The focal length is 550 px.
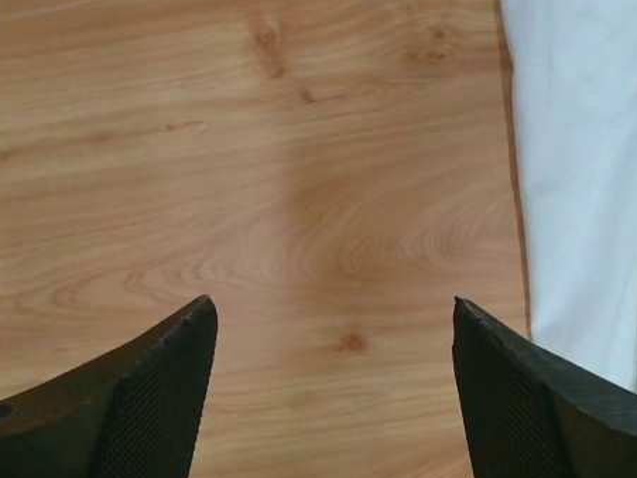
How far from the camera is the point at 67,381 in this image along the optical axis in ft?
0.30

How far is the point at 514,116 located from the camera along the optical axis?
0.30 meters

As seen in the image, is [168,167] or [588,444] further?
[168,167]

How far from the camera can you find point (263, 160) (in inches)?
11.98

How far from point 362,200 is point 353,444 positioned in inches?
5.77

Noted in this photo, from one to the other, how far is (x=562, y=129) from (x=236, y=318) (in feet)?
0.69

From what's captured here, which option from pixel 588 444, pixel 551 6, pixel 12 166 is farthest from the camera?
pixel 12 166

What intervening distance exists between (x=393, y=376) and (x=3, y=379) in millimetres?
229

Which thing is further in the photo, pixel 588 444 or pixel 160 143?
pixel 160 143

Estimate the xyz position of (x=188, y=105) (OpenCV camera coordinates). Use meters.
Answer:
(-0.070, -0.072, 0.301)

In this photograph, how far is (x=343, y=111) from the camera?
0.982ft

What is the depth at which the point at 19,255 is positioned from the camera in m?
0.32

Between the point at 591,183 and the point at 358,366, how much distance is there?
16.8 cm

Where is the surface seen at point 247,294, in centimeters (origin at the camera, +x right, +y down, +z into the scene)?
(-4.0, 3.2, 31.6)

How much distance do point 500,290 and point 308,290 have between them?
11.0cm

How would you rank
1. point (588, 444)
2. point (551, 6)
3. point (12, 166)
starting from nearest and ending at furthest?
point (588, 444), point (551, 6), point (12, 166)

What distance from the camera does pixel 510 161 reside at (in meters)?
0.30

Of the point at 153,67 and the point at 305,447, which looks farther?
the point at 305,447

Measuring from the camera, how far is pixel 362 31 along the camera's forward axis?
0.961ft

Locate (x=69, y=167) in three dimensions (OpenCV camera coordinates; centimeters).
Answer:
(-13.7, -3.9, 30.7)

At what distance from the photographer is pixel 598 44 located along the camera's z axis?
28.7 cm

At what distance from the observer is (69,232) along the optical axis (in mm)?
312
